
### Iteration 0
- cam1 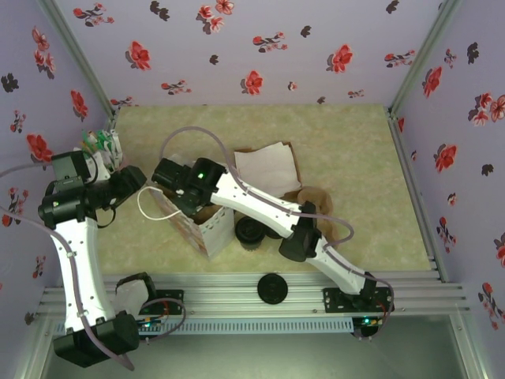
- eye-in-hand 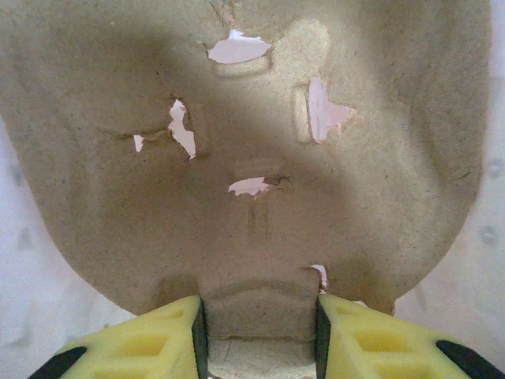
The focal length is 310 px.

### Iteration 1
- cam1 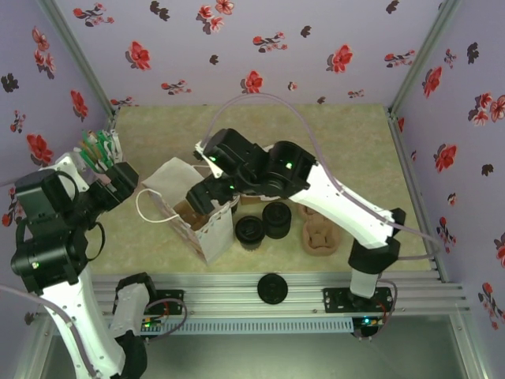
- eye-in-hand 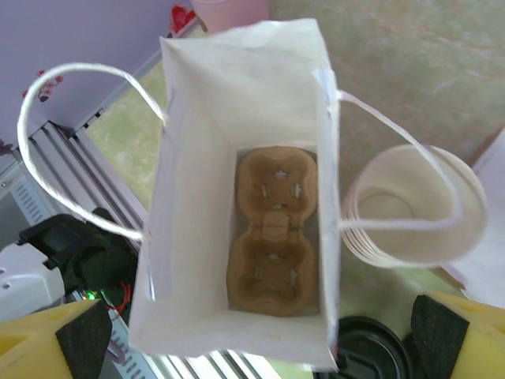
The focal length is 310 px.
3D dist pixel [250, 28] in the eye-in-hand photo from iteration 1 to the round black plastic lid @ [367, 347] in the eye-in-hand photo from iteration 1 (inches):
11
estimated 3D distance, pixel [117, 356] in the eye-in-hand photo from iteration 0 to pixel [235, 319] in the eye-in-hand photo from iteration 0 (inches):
1
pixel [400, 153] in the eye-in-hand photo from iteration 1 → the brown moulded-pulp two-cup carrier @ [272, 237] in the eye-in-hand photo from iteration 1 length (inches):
8
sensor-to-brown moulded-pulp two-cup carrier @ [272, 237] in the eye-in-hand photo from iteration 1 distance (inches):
15
